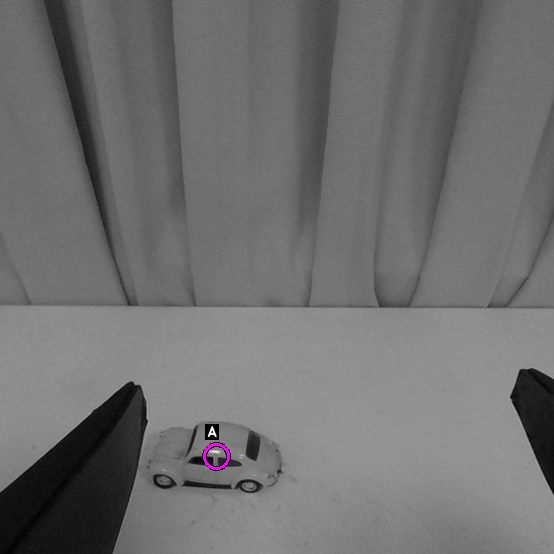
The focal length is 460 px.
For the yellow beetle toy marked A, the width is 4.9 centimetres.
